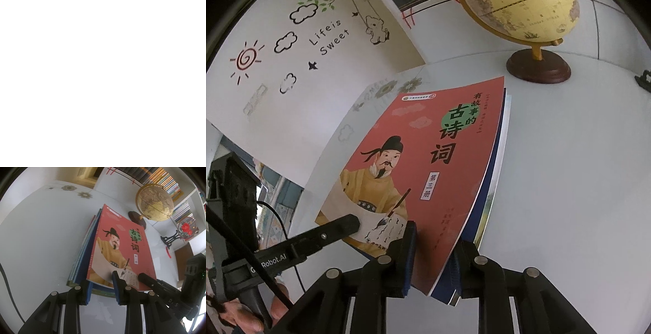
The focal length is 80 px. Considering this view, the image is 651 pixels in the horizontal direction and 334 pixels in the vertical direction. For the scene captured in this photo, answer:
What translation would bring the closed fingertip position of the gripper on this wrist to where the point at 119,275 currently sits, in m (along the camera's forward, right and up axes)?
(0.007, 0.032, -0.006)

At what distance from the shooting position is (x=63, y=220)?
208 mm

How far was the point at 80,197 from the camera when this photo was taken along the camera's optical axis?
0.941 ft

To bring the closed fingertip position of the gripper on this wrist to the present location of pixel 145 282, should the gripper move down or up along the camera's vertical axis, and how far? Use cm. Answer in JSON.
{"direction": "down", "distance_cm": 2.5}

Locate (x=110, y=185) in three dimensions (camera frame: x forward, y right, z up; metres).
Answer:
(0.326, 0.045, 0.379)

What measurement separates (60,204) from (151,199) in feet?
1.176

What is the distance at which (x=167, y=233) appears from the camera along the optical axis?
1.638 feet

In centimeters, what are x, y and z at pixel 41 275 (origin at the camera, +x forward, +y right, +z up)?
(13.4, -13.5, -5.0)

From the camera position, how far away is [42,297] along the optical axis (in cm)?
11.4

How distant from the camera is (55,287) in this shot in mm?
138

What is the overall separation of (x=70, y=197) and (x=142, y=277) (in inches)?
14.99

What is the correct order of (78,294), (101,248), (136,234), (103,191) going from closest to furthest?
(78,294), (101,248), (136,234), (103,191)

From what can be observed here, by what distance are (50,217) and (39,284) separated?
0.199 m

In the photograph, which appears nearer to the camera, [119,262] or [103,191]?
[119,262]

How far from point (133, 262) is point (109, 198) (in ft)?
1.336

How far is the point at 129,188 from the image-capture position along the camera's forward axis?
12.50 inches

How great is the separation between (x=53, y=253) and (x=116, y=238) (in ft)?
0.500

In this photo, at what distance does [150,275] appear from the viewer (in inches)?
6.09

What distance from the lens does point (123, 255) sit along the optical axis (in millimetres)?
161

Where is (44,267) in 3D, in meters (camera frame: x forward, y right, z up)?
(0.142, -0.132, -0.034)

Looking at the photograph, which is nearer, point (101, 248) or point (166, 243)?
point (101, 248)

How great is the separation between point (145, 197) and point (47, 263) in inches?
16.24

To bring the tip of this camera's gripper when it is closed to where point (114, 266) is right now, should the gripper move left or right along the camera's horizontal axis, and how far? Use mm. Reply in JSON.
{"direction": "right", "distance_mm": 22}

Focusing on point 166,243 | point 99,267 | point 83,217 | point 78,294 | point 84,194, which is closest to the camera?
point 78,294

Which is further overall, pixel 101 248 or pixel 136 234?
pixel 136 234

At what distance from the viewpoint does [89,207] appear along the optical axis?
27.8 centimetres

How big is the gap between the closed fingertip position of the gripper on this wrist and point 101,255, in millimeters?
30
